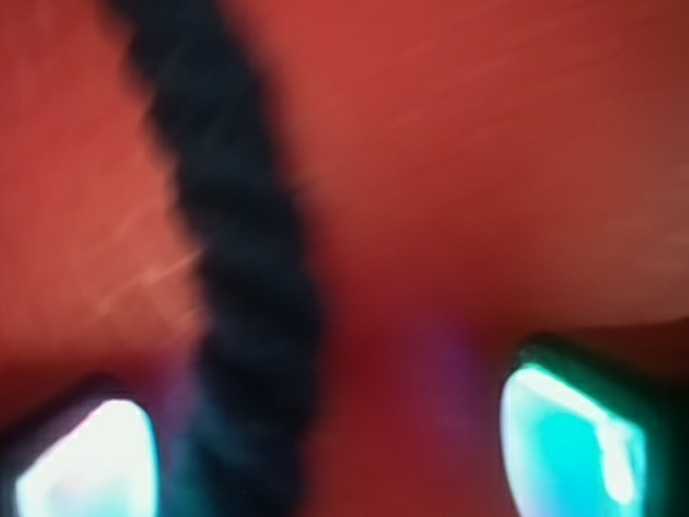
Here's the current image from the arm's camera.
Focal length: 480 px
By my estimate, the spot at pixel x=211, y=56 is 0.10 m from the camera.
Relative to the camera, the spot at pixel x=262, y=170 sits at a depth of 0.10 m.
Seen from the camera, the spot at pixel x=3, y=101 lies at a depth of 0.09 m.
Measured from the camera, the spot at pixel x=467, y=40 is 0.10 m away.
The camera is separated from the spot at pixel x=88, y=317 by 0.10 m.
